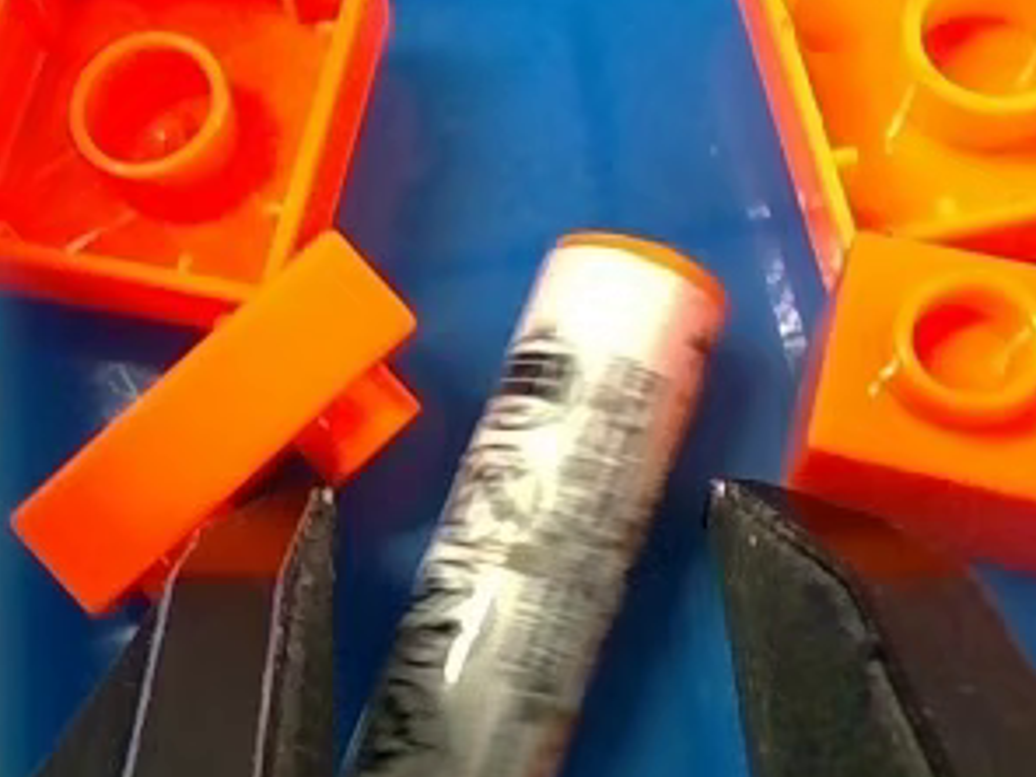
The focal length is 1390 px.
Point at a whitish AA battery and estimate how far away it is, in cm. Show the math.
Location: (561, 477)
Edge pixels: (434, 533), (618, 602)
Apparent size = √((618 - 434)² + (602 - 533)²) = 197 px
True size ≈ 1.4 cm
Depth = focal length × true size / apparent size = 1390 × 1.4 / 197 = 9.9 cm
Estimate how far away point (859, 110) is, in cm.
10.7
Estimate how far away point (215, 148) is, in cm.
10.6
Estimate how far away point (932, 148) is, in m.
0.10
